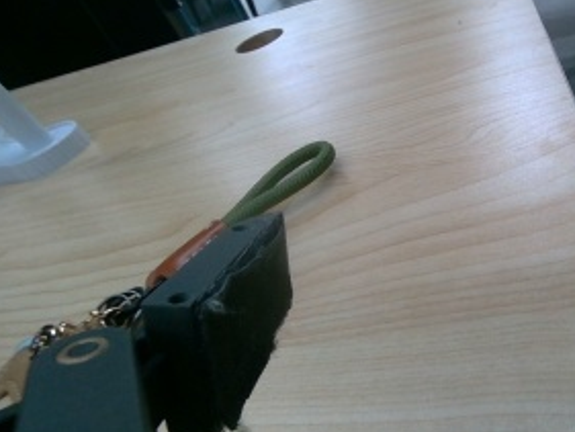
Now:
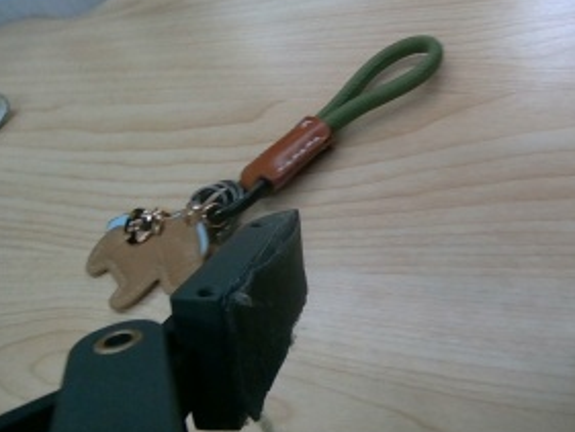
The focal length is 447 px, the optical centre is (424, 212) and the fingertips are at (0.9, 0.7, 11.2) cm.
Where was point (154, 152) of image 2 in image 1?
[80, 276]
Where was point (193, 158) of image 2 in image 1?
[114, 276]
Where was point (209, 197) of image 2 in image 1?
[113, 303]
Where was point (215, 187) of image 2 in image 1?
[124, 295]
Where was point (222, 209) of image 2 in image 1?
[120, 311]
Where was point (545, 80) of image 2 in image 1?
[424, 160]
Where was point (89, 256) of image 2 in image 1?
out of view
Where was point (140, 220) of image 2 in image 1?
[45, 336]
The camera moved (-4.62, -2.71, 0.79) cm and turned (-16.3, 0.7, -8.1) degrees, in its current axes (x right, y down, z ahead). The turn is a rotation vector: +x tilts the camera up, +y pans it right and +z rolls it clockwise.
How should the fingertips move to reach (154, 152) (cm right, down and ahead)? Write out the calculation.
Match in image 1: (80, 276)
Lens distortion: small
Corrected for the turn = (80, 276) rotated by (16.3, -0.7, 8.1) degrees = (69, 97)
Parallax in x = 69 - 154 = -85 px
Pixels from centre = 69 - 424 = -355 px
Depth = (focal length × move right - pixels from centre × move ahead) / parallax = (447 × (-4.62) - (-355) × 0.79) / (-85) = (-2065.14 - (-280.45)) / (-85) = -1784.69 / (-85) = 21.0 cm
Right of the camera ≈ -12.8 cm
Down from the camera ≈ -2.9 cm
Offset = (right, down, depth) - fingertips = (-12.8, -2.9, 21.0) - (0.9, 0.7, 11.2) = (-13.7, -3.6, 9.8) cm
Between the fingers? no
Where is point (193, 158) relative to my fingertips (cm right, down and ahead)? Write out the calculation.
Match in image 1: (114, 276)
Lens distortion: small
Corrected for the turn = (114, 276) rotated by (16.3, -0.7, 8.1) degrees = (104, 102)
Parallax in x = 104 - 193 = -89 px
Pixels from centre = 104 - 424 = -320 px
Depth = (focal length × move right - pixels from centre × move ahead) / parallax = (447 × (-4.62) - (-320) × 0.79) / (-89) = (-2065.14 - (-252.8)) / (-89) = -1812.34 / (-89) = 20.4 cm
Right of the camera = (x - centre x) × depth / focal length = (193 - 424) × 20.4 / 447 = -10.5 cm
Down from the camera = (y - centre y) × depth / focal length = (158 - 212) × 20.4 / 447 = -2.5 cm
Offset = (right, down, depth) - fingertips = (-10.5, -2.5, 20.4) - (0.9, 0.7, 11.2) = (-11.4, -3.2, 9.2) cm
Between the fingers? no
